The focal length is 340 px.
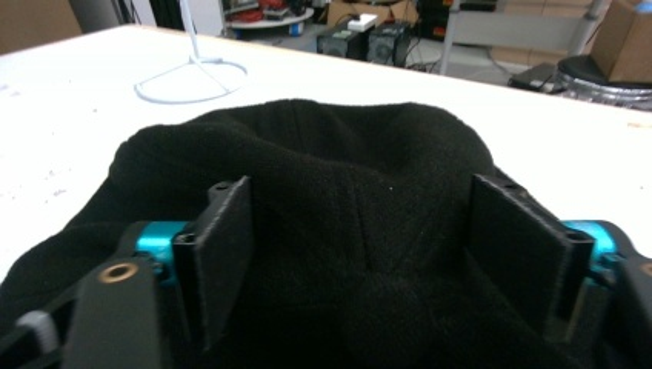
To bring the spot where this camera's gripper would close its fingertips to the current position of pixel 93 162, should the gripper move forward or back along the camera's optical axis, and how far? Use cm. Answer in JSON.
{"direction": "forward", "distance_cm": 16.8}

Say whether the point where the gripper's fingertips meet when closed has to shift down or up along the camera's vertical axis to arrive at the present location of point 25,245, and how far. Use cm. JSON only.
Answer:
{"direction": "down", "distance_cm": 3.2}

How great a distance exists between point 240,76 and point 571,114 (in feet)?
1.241

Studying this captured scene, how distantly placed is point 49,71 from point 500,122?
569 millimetres

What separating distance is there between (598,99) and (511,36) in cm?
84.2

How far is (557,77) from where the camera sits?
107.3cm

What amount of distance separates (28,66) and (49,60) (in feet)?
0.100

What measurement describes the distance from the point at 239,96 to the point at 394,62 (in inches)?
60.61

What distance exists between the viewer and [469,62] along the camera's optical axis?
237.9 centimetres

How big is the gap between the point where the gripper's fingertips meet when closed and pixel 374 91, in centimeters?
30.3

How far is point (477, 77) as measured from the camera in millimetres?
2152

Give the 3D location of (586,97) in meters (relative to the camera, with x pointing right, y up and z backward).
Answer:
(0.776, 0.257, -0.986)

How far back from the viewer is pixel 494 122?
12.99 inches

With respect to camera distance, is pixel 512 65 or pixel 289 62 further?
pixel 512 65

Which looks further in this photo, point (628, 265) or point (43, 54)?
point (43, 54)

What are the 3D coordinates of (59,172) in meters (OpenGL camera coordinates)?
(-0.217, 0.009, -0.270)

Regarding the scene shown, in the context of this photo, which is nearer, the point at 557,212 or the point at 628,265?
the point at 628,265

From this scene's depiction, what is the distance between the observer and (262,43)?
2681mm

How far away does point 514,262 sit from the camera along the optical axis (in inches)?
3.25

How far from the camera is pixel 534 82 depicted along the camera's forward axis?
6.266 feet

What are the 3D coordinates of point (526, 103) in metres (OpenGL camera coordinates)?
(0.219, 0.087, -0.362)

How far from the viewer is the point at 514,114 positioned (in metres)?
0.341

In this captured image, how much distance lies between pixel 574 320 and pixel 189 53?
55.8cm

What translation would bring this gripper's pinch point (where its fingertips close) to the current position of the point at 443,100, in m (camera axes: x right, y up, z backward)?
(0.121, 0.098, -0.256)

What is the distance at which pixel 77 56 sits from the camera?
504 mm

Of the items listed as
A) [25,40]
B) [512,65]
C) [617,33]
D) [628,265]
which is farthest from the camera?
[512,65]

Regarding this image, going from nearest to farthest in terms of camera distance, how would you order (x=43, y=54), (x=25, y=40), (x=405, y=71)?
(x=405, y=71)
(x=43, y=54)
(x=25, y=40)
